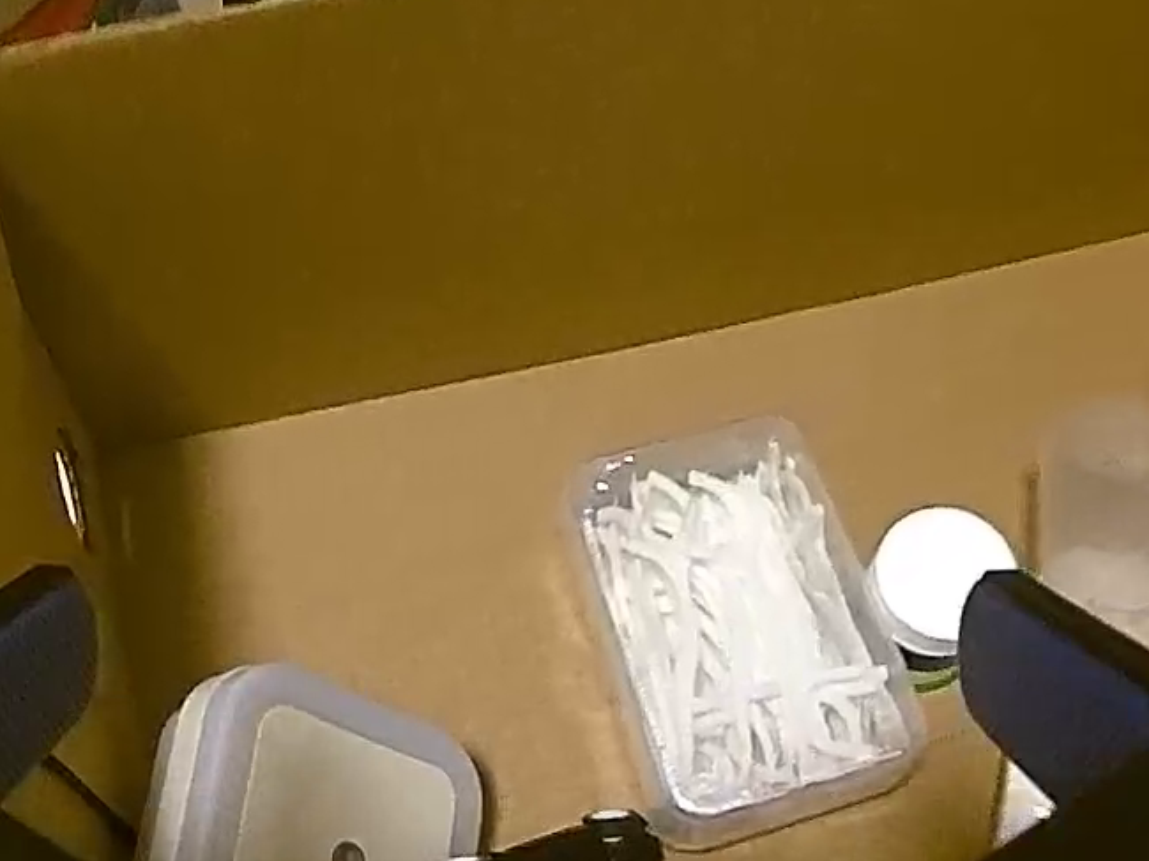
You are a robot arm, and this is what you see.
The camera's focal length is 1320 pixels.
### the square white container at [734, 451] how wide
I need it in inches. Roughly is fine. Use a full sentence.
A gripper closing on the square white container at [734, 451] needs an opening of about 2 inches.

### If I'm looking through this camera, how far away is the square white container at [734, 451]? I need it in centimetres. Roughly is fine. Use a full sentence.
The square white container at [734, 451] is at a depth of 29 centimetres.

